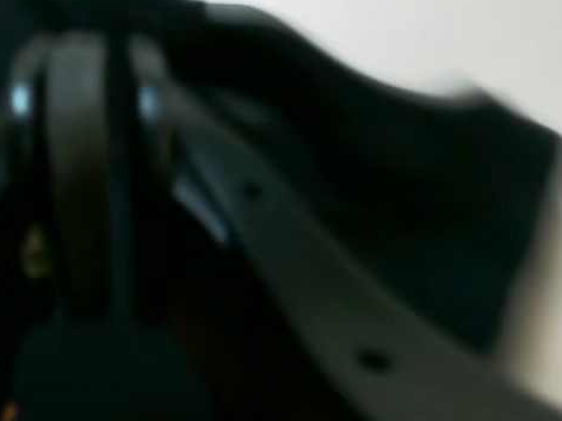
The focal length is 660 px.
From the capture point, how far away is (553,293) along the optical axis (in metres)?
0.23

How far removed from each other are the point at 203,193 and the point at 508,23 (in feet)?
0.67

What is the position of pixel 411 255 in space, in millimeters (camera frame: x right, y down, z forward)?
(36, 13, 214)

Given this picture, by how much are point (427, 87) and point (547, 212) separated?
0.05 m

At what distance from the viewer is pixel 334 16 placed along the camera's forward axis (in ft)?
0.80

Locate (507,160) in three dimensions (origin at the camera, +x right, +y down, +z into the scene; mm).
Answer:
(70, -17, 238)

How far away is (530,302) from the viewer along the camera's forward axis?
0.751ft

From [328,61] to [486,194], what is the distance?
0.07m

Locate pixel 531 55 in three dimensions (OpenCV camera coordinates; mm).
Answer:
(84, -55, 253)

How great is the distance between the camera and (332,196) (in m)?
0.21

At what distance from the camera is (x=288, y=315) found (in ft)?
0.21

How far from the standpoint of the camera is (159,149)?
89 mm

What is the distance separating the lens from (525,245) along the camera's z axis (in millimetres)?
233

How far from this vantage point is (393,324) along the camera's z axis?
67 mm

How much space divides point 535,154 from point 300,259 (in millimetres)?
187

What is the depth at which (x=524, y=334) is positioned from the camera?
0.23m
